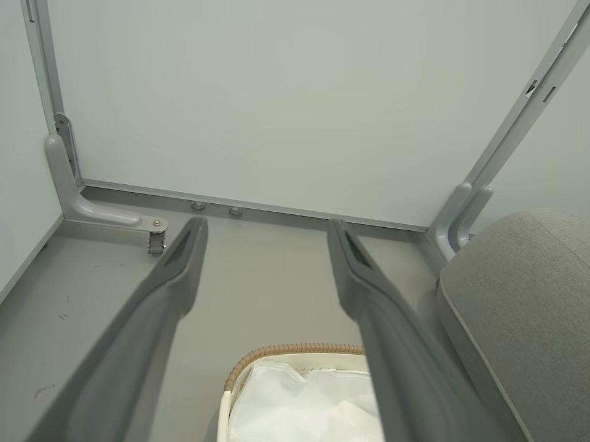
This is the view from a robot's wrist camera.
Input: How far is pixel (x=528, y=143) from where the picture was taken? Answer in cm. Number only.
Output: 80
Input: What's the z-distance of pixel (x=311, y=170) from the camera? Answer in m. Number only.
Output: 0.79
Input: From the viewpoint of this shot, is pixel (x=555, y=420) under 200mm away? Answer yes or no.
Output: no
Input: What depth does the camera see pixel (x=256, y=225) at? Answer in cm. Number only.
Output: 90
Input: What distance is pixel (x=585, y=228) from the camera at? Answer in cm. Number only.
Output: 52
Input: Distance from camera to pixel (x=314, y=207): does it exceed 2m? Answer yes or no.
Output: no
